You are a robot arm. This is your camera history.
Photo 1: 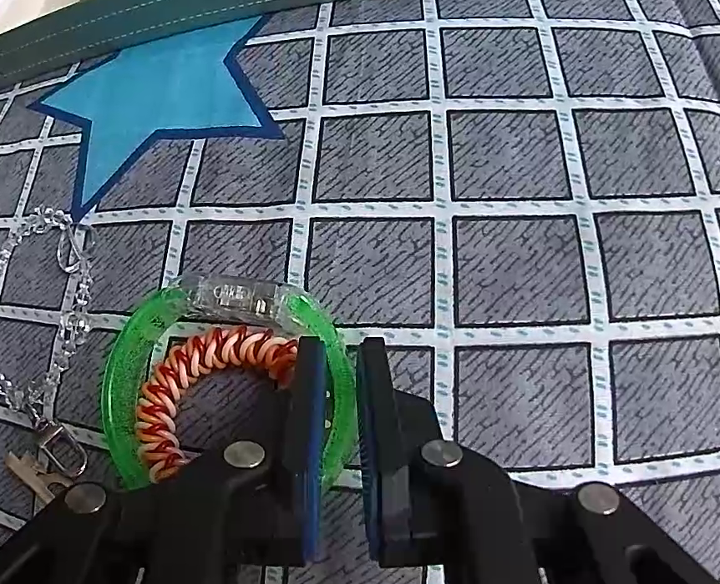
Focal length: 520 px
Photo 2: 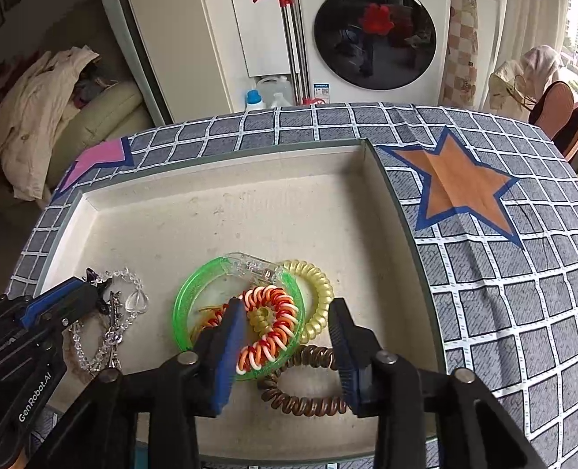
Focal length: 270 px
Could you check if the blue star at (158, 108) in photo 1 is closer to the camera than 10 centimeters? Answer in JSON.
{"value": false}

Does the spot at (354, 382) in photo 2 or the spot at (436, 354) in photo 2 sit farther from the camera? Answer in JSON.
{"value": "spot at (436, 354) in photo 2"}

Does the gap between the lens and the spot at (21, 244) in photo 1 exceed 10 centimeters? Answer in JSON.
{"value": true}

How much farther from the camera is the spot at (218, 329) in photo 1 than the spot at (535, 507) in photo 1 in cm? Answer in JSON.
{"value_cm": 7}

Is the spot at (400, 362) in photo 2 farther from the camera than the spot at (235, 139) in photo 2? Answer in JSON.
{"value": false}

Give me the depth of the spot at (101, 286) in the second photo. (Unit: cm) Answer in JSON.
{"value_cm": 17}

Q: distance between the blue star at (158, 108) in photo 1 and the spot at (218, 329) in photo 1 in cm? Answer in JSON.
{"value_cm": 10}

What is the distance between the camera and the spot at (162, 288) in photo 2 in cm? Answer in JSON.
{"value_cm": 18}

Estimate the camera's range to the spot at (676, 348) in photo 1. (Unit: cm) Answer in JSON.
{"value_cm": 13}

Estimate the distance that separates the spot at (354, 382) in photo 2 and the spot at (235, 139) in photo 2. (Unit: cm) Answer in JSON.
{"value_cm": 28}

